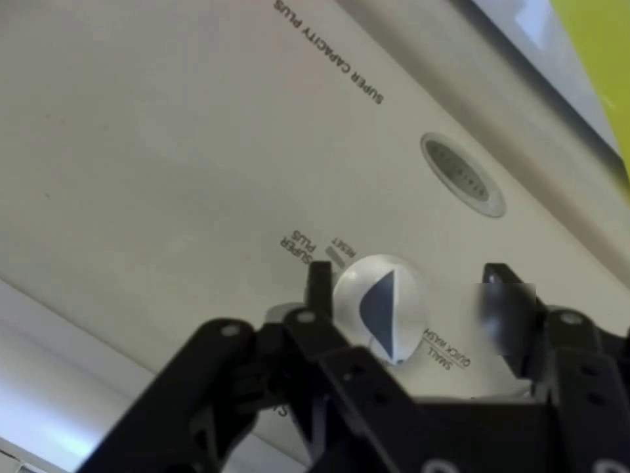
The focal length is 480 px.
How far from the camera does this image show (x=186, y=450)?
8.2cm

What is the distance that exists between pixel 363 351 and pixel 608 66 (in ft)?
0.528

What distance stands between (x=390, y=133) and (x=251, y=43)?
0.061 meters

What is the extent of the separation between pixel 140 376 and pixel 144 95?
93 mm

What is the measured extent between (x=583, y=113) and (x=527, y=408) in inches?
6.28

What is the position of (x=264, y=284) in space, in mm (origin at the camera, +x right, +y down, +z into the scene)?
(-18, 17, 172)

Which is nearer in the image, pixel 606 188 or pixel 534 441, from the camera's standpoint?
pixel 534 441

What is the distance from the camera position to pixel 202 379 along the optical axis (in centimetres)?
9.8

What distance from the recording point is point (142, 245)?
160mm

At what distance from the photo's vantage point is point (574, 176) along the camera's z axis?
22.7 cm

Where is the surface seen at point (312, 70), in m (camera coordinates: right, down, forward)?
(-0.001, -0.060, 0.176)

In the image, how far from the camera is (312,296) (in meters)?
0.138

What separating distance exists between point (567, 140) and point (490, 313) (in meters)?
0.106

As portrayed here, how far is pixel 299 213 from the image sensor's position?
0.573ft

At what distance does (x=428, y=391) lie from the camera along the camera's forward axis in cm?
19.5

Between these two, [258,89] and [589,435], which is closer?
[589,435]

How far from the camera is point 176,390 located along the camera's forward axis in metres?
0.095

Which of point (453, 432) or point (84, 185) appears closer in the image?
point (453, 432)

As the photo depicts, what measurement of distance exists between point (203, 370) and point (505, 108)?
0.179 meters

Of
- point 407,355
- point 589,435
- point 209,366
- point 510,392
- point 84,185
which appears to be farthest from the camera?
point 510,392

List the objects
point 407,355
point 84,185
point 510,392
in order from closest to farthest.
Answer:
point 84,185 < point 407,355 < point 510,392

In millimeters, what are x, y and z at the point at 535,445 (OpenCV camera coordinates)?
(39, 37, 84)

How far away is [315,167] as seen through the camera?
17.6cm
